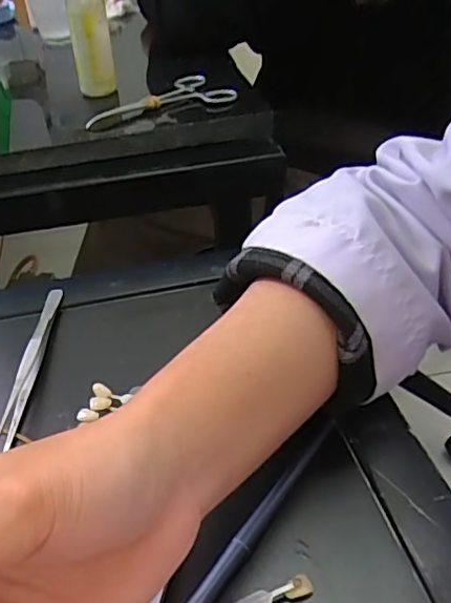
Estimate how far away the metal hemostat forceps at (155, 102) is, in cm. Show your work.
Endpoints: (85, 123), (238, 96)
True size ~ 13.2 cm
Size in the image = sqrt((238 - 85)**2 + (123 - 96)**2) = 155 px
Focal length ~ 580 px
Distance = focal length * true size / size in the image = 580 * 13.2 / 155 = 49.4 cm
